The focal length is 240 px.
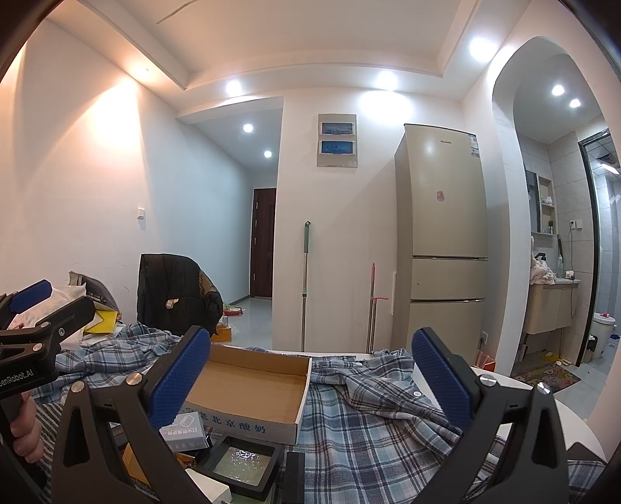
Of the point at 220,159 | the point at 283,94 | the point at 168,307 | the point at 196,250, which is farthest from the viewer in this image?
the point at 220,159

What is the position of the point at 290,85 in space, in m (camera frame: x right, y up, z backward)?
(-0.173, 1.587, -1.747)

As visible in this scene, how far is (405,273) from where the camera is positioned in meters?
1.397

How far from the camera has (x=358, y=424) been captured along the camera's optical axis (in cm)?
26.3

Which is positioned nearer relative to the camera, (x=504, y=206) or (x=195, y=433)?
(x=195, y=433)

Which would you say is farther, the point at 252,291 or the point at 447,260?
the point at 252,291

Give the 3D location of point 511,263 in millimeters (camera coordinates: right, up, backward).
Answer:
(1360, -31, -1180)

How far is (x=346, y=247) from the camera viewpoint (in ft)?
5.781

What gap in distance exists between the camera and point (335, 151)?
69.54 inches

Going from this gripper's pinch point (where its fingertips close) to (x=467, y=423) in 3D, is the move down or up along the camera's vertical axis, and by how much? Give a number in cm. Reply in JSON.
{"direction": "down", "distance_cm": 1.7}

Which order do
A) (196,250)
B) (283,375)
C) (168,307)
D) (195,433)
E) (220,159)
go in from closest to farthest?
(195,433) → (283,375) → (168,307) → (196,250) → (220,159)

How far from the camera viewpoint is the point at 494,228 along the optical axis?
4.483 ft

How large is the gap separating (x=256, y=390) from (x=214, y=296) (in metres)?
1.290

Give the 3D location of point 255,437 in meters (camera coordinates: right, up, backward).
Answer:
(-0.065, -0.216, -0.224)

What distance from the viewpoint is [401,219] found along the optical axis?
1.530 m

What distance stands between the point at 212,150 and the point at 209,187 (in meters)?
0.560

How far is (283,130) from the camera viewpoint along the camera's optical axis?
1.827m

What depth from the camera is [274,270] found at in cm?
184.0

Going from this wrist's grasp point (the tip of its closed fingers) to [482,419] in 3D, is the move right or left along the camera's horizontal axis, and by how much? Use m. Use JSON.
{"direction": "right", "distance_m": 0.049}

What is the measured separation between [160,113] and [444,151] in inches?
100.02

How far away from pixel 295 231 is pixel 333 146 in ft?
2.488

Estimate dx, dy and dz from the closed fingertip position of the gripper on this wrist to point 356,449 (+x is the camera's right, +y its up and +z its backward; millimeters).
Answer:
(54, -189, -83)

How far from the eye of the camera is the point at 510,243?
117.9cm

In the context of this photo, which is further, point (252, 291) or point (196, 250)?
point (252, 291)

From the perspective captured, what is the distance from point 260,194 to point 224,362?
4.524 m

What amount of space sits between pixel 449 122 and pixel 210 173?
9.713ft

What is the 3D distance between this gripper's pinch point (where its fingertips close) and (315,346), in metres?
1.771
